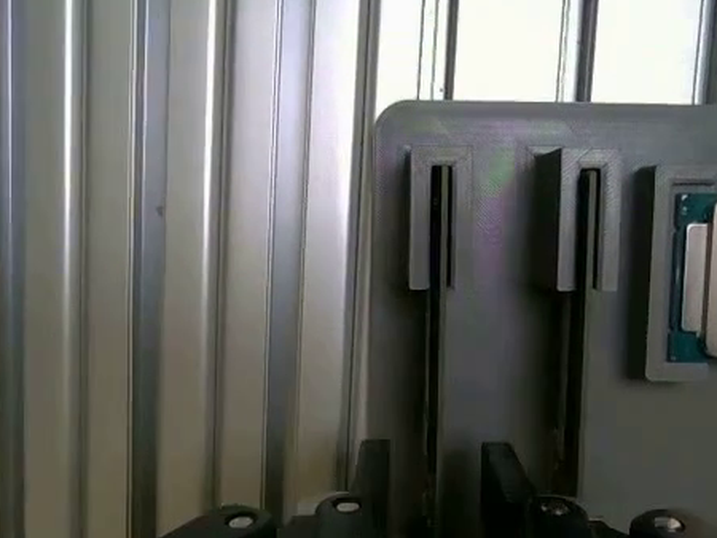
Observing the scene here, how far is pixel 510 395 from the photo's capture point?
0.574ft

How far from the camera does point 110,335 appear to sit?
0.607 ft

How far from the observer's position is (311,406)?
0.608 ft

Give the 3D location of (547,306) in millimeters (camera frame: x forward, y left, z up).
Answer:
(173, -53, -10)

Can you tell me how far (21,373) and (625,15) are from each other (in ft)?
0.668

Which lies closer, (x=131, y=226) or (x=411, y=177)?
(x=411, y=177)

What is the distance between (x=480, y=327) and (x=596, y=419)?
0.043 m

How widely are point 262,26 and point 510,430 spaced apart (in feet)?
0.441

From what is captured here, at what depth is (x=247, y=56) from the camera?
0.179 metres

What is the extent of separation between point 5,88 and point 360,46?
10.1cm

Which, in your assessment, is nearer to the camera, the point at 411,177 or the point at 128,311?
the point at 411,177

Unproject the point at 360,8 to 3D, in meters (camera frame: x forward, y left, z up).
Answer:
(0.178, -0.001, 0.073)

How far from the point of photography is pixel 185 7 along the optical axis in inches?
7.03

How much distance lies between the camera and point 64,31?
0.589 ft

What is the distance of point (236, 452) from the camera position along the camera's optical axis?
0.187 metres

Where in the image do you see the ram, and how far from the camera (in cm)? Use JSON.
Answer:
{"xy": [437, 371], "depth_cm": 16.4}

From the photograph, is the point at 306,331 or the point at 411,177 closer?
the point at 411,177

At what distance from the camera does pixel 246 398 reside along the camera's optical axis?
0.186 metres
